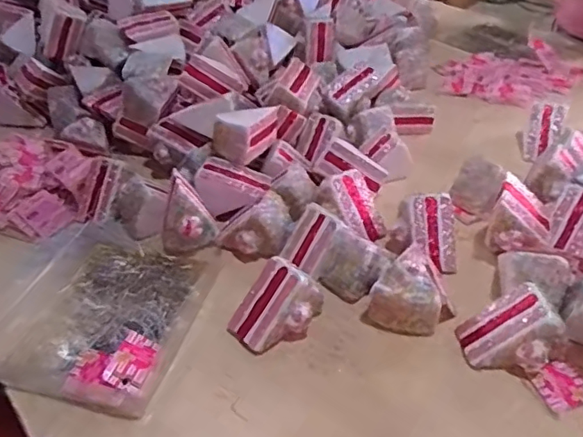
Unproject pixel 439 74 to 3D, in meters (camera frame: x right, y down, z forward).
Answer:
(0.271, -0.264, 1.022)

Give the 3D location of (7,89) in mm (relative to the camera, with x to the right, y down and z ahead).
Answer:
(-474, -214, 912)

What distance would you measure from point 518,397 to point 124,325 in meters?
0.377

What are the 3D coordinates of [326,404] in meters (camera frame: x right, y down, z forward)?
(0.032, 0.170, 0.507)

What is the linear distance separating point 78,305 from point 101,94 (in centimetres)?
37.6

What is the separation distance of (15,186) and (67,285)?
182 mm

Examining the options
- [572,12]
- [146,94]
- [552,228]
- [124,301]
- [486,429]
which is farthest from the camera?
[572,12]

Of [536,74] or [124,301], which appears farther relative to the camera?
[536,74]

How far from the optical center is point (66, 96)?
88.4cm

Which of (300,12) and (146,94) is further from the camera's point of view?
(300,12)

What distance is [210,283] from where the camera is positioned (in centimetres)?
62.0

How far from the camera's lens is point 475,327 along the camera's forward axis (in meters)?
0.540

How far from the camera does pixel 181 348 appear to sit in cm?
55.0

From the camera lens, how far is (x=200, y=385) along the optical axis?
1.712 ft

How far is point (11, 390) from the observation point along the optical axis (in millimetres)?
517

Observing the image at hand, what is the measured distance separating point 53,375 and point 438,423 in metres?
0.361

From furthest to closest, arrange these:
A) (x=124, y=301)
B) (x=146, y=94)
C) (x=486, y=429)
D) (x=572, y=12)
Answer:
1. (x=572, y=12)
2. (x=146, y=94)
3. (x=124, y=301)
4. (x=486, y=429)

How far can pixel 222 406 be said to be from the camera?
507 mm

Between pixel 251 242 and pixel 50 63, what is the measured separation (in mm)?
587

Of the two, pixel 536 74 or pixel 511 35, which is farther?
pixel 511 35

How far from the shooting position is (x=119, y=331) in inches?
21.30

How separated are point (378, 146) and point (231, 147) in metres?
0.205

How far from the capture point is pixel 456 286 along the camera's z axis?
61.2cm
